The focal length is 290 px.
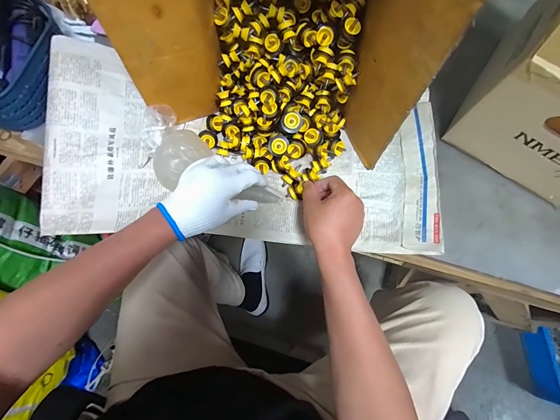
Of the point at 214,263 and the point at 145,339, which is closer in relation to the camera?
the point at 145,339

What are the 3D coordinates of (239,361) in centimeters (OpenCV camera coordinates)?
(-7.6, 27.8, 55.0)

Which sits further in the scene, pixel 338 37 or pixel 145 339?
pixel 145 339

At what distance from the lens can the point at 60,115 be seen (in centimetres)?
47.1

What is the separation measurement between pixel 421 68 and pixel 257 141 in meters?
0.277

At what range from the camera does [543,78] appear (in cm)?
37.7

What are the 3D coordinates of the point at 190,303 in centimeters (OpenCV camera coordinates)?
(-16.9, 17.5, 55.9)

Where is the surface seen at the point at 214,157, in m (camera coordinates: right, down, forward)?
(-0.103, -0.084, 0.462)

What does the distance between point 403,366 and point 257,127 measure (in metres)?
0.426

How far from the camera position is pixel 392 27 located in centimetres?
34.2

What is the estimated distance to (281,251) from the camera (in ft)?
3.727

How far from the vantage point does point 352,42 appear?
17.51 inches

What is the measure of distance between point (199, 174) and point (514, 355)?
1.218m

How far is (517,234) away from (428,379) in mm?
280

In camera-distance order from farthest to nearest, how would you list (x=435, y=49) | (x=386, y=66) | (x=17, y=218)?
(x=17, y=218)
(x=386, y=66)
(x=435, y=49)

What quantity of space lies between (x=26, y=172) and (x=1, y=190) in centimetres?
18.0

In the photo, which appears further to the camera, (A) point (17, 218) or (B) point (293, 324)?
(B) point (293, 324)

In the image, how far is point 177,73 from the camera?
1.439 ft

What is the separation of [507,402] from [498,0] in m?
1.200

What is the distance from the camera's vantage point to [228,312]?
3.358 ft

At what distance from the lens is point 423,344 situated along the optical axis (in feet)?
1.419

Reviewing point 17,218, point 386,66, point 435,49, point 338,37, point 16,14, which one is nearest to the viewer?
point 435,49

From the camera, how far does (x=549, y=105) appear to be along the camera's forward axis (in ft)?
1.298
